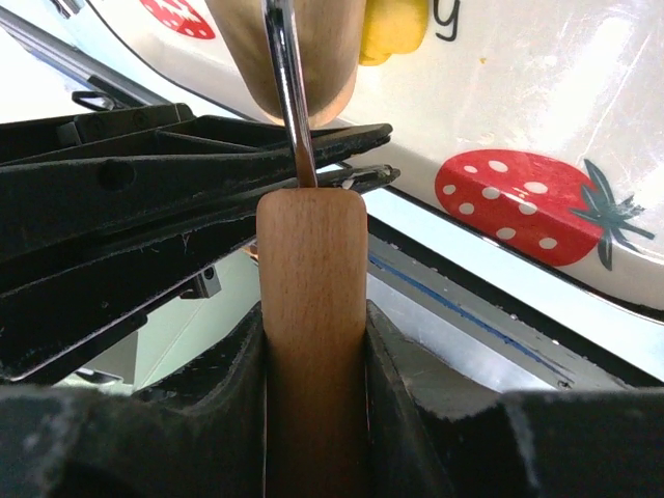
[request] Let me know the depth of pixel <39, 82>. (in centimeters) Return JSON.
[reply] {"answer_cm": 66.8}
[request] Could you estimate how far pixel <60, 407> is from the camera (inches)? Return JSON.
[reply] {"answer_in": 1.3}
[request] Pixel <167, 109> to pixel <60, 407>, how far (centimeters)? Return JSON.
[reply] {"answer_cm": 15.2}
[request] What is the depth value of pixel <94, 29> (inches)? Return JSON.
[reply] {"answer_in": 13.9}
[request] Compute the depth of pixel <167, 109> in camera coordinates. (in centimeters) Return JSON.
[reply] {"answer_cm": 16.4}
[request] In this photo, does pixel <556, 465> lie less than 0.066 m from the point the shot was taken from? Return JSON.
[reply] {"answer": true}
